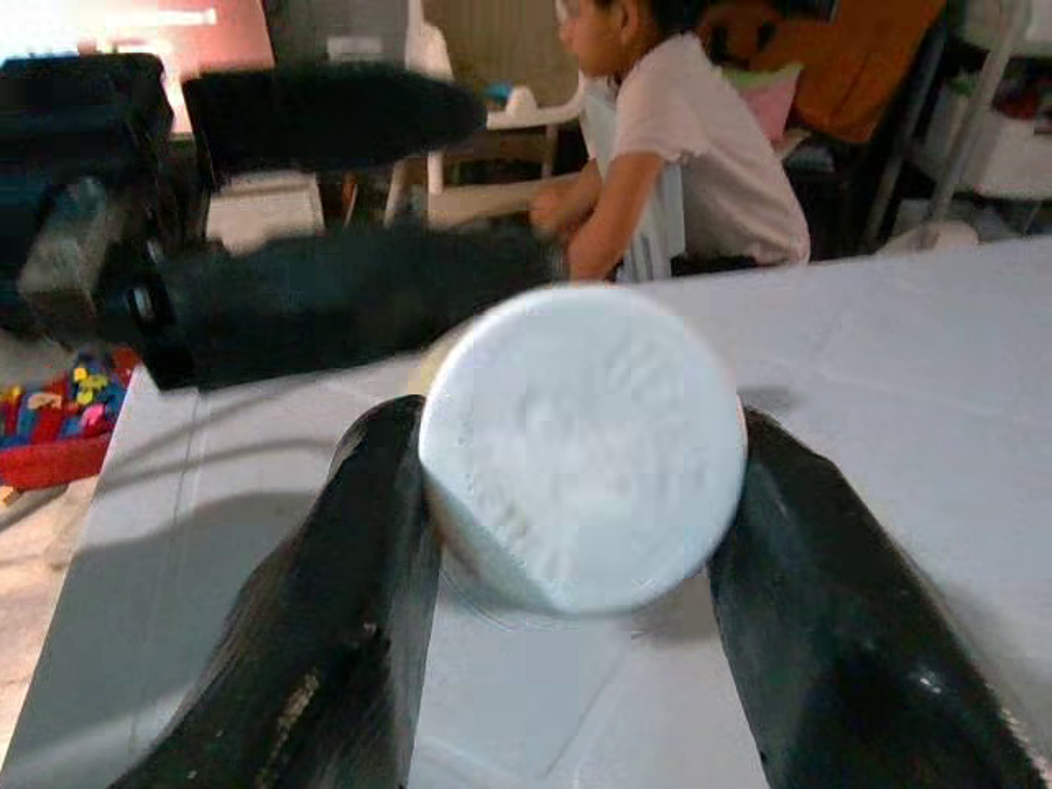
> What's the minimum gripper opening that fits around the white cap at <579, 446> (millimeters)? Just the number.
39
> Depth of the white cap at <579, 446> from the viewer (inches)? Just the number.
3.1
